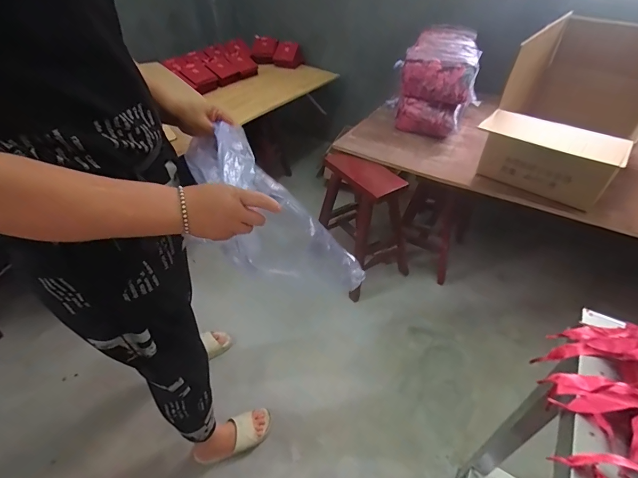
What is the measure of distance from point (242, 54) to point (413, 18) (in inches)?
43.52

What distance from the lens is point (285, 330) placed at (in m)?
1.374

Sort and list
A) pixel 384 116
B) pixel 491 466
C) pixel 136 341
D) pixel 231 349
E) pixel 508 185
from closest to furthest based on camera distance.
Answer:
1. pixel 136 341
2. pixel 491 466
3. pixel 508 185
4. pixel 231 349
5. pixel 384 116

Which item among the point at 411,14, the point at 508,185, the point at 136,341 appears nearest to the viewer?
the point at 136,341

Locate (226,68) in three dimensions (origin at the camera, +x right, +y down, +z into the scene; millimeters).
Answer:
(-546, -1012, 2010)

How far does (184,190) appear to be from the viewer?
45.4 cm

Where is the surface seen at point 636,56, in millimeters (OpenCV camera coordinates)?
(1136, -653, 1215)

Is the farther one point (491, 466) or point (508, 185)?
point (508, 185)

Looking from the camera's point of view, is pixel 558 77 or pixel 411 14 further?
pixel 411 14

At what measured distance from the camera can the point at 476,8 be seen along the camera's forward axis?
81.64 inches

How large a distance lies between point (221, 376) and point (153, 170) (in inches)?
38.60

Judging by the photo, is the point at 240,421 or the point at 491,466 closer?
the point at 491,466

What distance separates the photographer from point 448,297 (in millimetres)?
1508

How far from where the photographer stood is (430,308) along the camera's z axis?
148.3 cm

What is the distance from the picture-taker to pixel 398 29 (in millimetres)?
2166

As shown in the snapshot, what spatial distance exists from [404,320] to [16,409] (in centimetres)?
150.7

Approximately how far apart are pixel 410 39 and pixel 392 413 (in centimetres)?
219.3

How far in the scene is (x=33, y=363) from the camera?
50.94 inches

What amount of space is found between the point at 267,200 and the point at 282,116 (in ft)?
4.912

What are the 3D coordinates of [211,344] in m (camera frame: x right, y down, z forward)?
(-0.409, 0.401, 1.289)

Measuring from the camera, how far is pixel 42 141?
1.318 feet

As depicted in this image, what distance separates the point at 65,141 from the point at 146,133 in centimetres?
10.5

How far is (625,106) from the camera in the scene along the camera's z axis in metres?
1.295
